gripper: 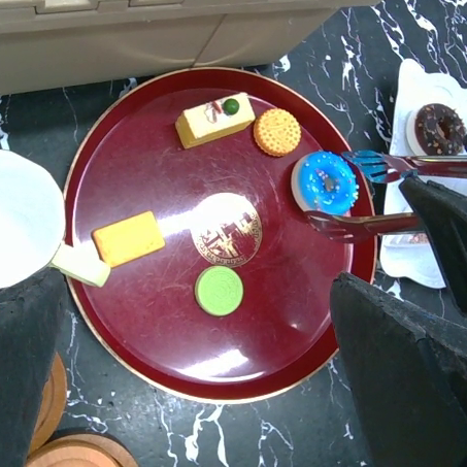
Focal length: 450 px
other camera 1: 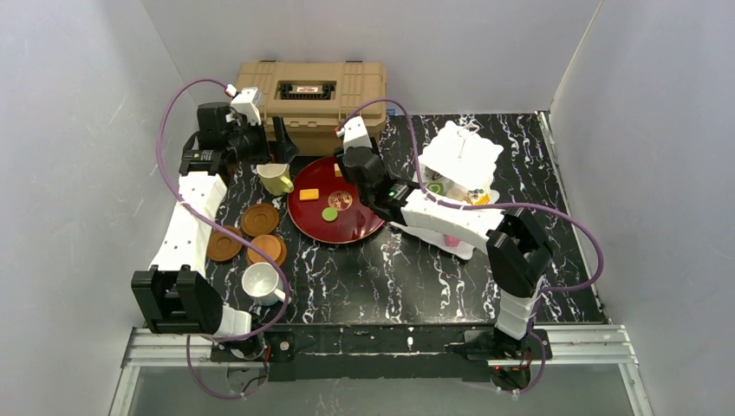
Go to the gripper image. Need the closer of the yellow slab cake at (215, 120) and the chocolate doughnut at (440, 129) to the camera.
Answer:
The yellow slab cake
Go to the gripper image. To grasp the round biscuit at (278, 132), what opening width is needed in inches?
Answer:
1.9 inches
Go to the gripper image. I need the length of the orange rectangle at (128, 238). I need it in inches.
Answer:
2.2 inches
